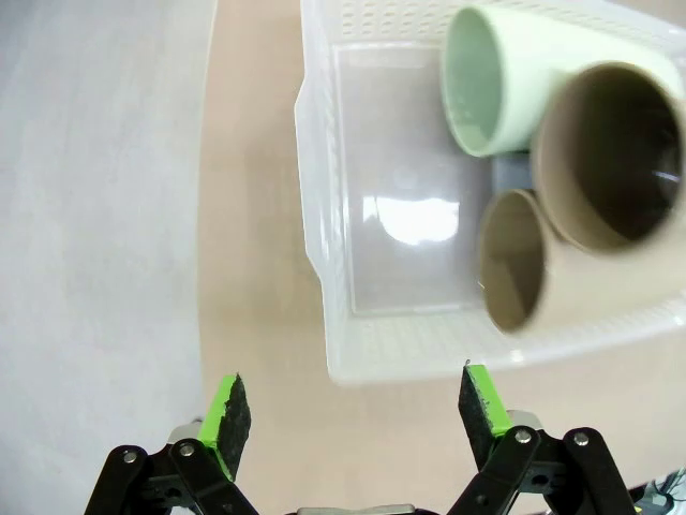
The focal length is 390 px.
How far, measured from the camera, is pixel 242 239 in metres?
0.262

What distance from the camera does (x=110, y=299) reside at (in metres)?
1.167

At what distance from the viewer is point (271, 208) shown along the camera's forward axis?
0.846 ft

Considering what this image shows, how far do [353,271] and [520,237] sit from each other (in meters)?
0.116

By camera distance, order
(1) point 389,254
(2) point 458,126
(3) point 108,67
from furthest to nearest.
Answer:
(3) point 108,67 > (1) point 389,254 > (2) point 458,126

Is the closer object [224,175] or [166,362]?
[224,175]

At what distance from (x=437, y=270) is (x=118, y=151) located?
1.200 m

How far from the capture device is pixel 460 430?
29.0 centimetres

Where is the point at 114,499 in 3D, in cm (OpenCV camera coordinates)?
(-5.8, 5.9, 7.3)

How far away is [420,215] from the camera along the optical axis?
25.8 centimetres

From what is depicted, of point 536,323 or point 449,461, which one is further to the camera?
point 449,461

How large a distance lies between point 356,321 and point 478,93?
174 mm

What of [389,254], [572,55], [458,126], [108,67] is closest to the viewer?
[572,55]

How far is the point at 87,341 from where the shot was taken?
1.194m

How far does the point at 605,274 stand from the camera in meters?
0.173

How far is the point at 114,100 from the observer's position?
1.055 m

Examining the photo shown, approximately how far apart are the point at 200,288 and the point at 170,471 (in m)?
0.191

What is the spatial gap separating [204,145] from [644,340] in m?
0.406

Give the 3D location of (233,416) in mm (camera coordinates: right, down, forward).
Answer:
(-36, 51, 119)

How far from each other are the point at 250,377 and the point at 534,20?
0.295 metres

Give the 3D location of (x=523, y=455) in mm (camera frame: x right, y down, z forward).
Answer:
(47, 50, 85)

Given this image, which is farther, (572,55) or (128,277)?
(128,277)

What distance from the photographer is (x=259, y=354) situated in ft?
0.912
